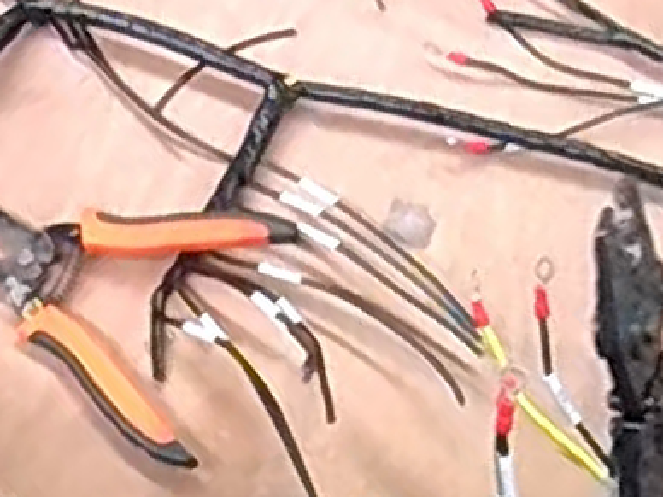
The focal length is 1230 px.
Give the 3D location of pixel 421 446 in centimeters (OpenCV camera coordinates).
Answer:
(3.9, 8.6, 55.6)

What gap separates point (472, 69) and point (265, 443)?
0.227 meters

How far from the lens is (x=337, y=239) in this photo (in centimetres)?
58.3

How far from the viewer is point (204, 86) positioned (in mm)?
636

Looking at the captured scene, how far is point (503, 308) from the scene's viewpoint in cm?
59.0

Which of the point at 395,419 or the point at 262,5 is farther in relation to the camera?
the point at 262,5

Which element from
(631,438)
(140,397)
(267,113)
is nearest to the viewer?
(631,438)

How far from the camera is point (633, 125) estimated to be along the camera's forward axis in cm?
62.9

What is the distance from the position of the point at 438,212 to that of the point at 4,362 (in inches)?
8.59

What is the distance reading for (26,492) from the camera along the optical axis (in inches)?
21.21

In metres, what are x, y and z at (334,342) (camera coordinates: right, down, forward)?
(0.001, 0.042, 0.567)

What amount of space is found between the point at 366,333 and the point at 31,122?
0.204 metres

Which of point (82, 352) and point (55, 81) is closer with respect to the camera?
point (82, 352)

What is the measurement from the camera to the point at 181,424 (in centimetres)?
55.4

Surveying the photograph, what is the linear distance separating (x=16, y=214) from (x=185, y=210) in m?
0.086

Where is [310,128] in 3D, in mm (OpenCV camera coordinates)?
(-11, -60, 617)

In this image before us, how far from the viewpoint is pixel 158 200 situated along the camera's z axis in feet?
1.969

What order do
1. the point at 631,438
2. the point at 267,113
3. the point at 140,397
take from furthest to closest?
the point at 267,113 → the point at 140,397 → the point at 631,438

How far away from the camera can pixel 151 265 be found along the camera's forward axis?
22.93 inches

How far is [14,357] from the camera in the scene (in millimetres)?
562

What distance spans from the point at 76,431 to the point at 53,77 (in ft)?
0.630

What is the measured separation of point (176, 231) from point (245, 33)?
0.132m

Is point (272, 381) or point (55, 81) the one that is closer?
point (272, 381)
